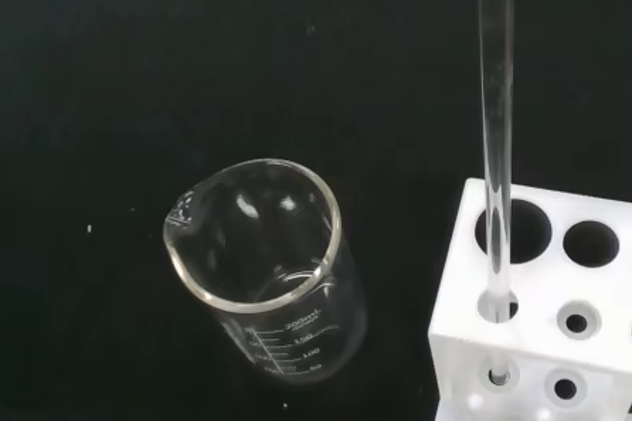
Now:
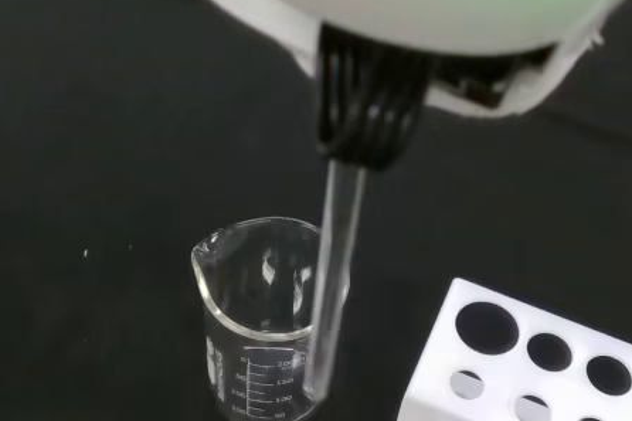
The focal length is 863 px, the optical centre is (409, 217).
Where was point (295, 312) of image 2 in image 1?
[301, 248]
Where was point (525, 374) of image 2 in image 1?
[564, 278]
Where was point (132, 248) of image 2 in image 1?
[133, 211]
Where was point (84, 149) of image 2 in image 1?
[62, 113]
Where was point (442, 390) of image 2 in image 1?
[470, 318]
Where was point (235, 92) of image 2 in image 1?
[208, 6]
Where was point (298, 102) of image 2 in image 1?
out of view
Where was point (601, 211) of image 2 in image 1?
out of view
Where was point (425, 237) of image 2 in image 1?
[446, 122]
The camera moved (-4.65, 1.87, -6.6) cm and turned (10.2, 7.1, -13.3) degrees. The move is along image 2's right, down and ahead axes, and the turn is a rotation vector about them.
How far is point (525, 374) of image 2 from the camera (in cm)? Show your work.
Same point in image 1: (564, 278)
Lens distortion: small
Corrected for the turn = (564, 278) rotated by (-10.2, -7.1, 13.3) degrees = (423, 456)
Parallax in x = 423 - 525 = -102 px
Pixels from centre = 423 - 409 = 14 px
Depth = (focal length * move right - pixels from centre * move ahead) / parallax = (863 * (-4.65) - 14 * (-6.6)) / (-102) = (-4012.95 - (-92.4)) / (-102) = -3920.55 / (-102) = 38.4 cm
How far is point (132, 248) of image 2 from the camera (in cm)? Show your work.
Same point in image 1: (133, 211)
Lens distortion: small
Corrected for the turn = (133, 211) rotated by (-10.2, -7.1, 13.3) degrees = (-1, 288)
Parallax in x = -1 - 132 = -133 px
Pixels from centre = -1 - 409 = -410 px
Depth = (focal length * move right - pixels from centre * move ahead) / parallax = (863 * (-4.65) - (-410) * (-6.6)) / (-133) = (-4012.95 - 2706) / (-133) = -6718.95 / (-133) = 50.5 cm
